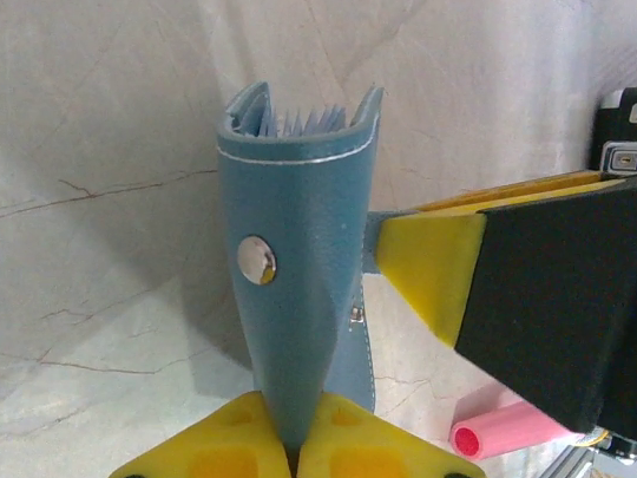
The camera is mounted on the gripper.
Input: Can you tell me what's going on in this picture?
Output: Yellow gripper fingers hold the narrow end of a blue leather-like pouch over a pale marbled surface, with a black and yellow object and a pink tube off to the right.
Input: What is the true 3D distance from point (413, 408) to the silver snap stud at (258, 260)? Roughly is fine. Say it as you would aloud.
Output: One hundred ninety-seven millimetres
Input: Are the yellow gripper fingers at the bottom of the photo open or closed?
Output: They look closed, pinching the narrow end of the blue object between them.
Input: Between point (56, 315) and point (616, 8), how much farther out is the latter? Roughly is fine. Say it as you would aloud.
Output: Two hundred sixty-nine millimetres
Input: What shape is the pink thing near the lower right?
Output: A hollow cylinder, like a tube
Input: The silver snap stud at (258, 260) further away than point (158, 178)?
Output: No
